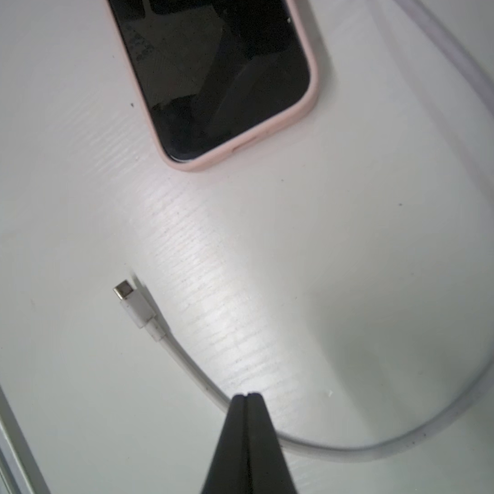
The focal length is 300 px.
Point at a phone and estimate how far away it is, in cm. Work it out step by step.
Pixel: (219, 54)
Edge pixels: (134, 76), (299, 18)
Size in pixels = sqrt((299 - 134)^2 + (76 - 18)^2) = 175 px
Real size: about 7.8 cm
Distance from the camera = focal length * real size / size in pixels = 300 * 7.8 / 175 = 13.4 cm
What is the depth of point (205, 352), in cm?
15.2
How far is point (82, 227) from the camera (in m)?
0.166
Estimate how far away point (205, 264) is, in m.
0.149
